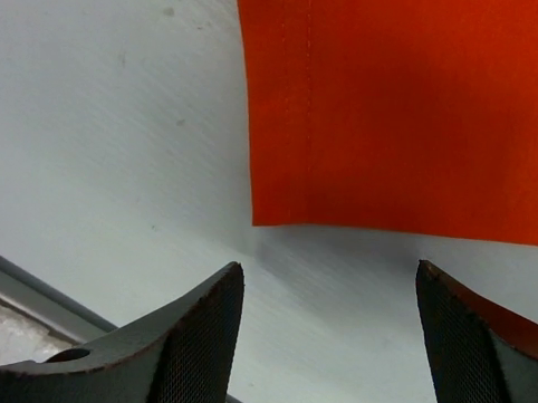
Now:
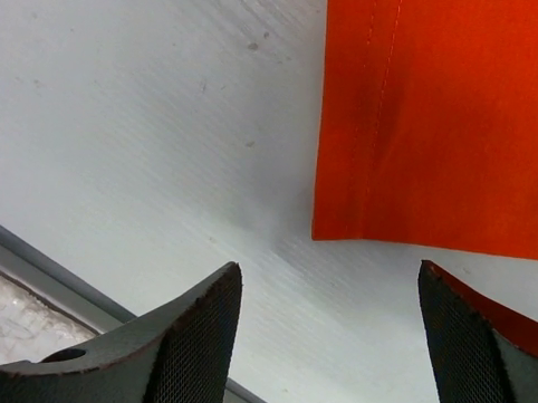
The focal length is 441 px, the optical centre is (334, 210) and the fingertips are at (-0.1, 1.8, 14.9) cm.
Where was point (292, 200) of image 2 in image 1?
[230, 182]
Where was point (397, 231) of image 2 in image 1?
[345, 214]
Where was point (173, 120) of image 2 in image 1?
[96, 97]
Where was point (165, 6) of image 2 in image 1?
out of view
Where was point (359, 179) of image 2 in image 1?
[297, 156]
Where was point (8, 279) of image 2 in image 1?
out of view
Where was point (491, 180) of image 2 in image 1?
[443, 154]
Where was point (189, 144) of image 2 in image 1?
[117, 124]
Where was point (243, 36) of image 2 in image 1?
out of view
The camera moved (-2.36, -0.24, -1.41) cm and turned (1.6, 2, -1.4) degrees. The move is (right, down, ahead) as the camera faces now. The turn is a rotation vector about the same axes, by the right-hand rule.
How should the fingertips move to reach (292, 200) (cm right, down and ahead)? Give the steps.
In image 1: (230, 182)
Lens distortion: small
Without the rotation = (230, 182) rotated by (-1.6, -2, 1.4) degrees = (214, 191)
Shift in x = 214 − 292 = -78 px
Pixels from centre = 214 − 334 = -120 px
Depth = (focal length × move right − pixels from centre × move ahead) / shift = (441 × (-2.36) − (-120) × (-1.41)) / (-78) = (-1040.76 − 169.2) / (-78) = -1209.96 / (-78) = 15.5 cm
Right of the camera = (x − centre x) × depth / focal length = (292 − 334) × 15.5 / 441 = -1.5 cm
Down from the camera = (y − centre y) × depth / focal length = (200 − 210) × 15.5 / 441 = -0.4 cm
Offset = (right, down, depth) − fingertips = (-1.5, -0.4, 15.5) − (-0.1, 1.8, 14.9) = (-1.4, -2.2, 0.6) cm
Between the fingers? no
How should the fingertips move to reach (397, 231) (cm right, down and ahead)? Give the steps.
In image 1: (345, 214)
Lens distortion: small
Without the rotation = (345, 214) rotated by (-1.6, -2, 1.4) degrees = (329, 226)
Shift in x = 329 − 397 = -68 px
Pixels from centre = 329 − 334 = -5 px
Depth = (focal length × move right − pixels from centre × move ahead) / shift = (441 × (-2.36) − (-5) × (-1.41)) / (-68) = (-1040.76 − 7.05) / (-68) = -1047.81 / (-68) = 15.4 cm
Right of the camera = (x − centre x) × depth / focal length = (397 − 334) × 15.4 / 441 = 2.2 cm
Down from the camera = (y − centre y) × depth / focal length = (231 − 210) × 15.4 / 441 = 0.7 cm
Offset = (right, down, depth) − fingertips = (2.2, 0.7, 15.4) − (-0.1, 1.8, 14.9) = (2.3, -1.1, 0.5) cm
Between the fingers? maybe
